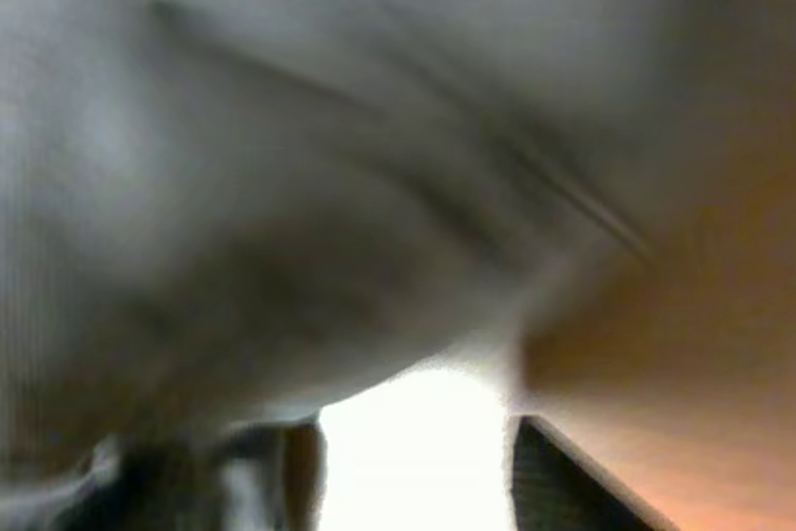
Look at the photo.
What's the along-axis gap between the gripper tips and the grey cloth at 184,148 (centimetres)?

3.5 cm

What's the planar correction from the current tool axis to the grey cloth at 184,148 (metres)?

0.029 m to the left, 0.040 m up

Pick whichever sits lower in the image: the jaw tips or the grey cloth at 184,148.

the jaw tips

